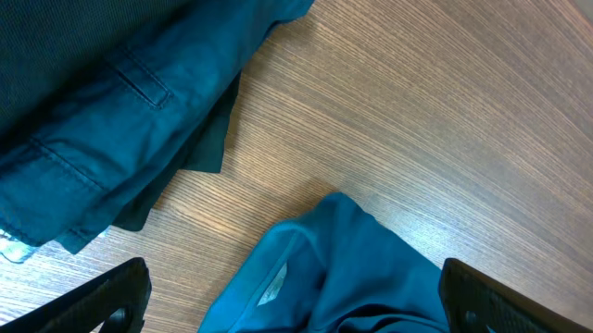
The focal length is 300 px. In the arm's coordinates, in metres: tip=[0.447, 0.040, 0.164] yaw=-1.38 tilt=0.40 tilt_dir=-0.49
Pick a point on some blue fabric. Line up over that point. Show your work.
Blue fabric: at (359, 287)
Where the gripper would land: (245, 176)
Gap right in the picture: about 0.088 m
Gap up in the picture: about -0.089 m
Picture right, in the arm's axes = (cos(yaw), sin(yaw)) = (cos(-1.38), sin(-1.38)) = (0.190, -0.982)
Picture up, in the arm's axes = (-sin(yaw), cos(yaw)) = (0.982, 0.190)
Move = gap right * picture right + gap up * picture up = 0.088 * (0.190, -0.982) + (-0.089) * (0.982, 0.190) = (-0.071, -0.103) m
Goal = tip + move = (0.447, 0.040) + (-0.071, -0.103) = (0.376, -0.063) m
Distance to move = sqrt((-0.071)^2 + (-0.103)^2) = 0.125 m
Already lined up (within 0.02 m)? 0.125 >= 0.02, so no
